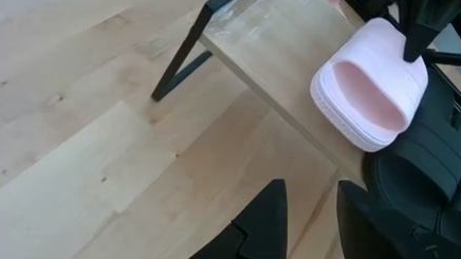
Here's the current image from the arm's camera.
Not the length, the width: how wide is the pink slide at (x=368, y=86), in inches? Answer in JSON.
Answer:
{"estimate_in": 3.6}
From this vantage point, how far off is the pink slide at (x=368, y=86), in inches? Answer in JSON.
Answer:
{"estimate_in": 12.1}
